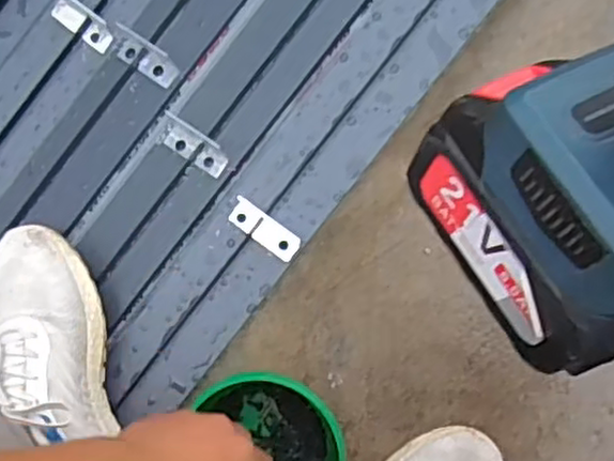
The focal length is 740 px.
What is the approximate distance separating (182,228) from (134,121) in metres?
0.10

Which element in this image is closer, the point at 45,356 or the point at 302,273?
the point at 45,356

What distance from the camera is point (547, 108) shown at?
0.875 feet

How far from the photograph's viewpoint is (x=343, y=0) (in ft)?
2.17

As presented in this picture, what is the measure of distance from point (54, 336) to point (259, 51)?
29.9 cm

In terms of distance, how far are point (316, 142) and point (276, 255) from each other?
0.336 feet

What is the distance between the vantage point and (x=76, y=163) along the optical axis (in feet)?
2.12

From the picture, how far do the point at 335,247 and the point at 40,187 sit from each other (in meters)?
0.27

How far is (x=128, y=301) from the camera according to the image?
2.062 ft

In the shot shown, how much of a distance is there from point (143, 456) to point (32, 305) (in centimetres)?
23.2

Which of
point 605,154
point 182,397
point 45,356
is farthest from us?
point 182,397

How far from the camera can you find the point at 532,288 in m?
0.29

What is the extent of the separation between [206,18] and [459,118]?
1.329 feet

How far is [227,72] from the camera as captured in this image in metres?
0.65

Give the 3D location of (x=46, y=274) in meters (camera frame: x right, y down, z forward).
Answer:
(-0.208, 0.034, 0.567)

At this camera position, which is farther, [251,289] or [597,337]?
[251,289]

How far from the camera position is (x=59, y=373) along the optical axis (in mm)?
537

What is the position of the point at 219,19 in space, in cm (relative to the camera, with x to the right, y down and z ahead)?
(-7.7, -18.2, 65.5)

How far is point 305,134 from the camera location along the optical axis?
2.139 ft

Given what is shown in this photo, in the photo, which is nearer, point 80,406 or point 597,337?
point 597,337

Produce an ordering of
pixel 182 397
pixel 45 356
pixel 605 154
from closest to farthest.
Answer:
1. pixel 605 154
2. pixel 45 356
3. pixel 182 397

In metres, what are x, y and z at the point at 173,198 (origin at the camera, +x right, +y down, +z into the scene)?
(-0.116, -0.028, 0.637)

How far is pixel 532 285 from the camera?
0.29m
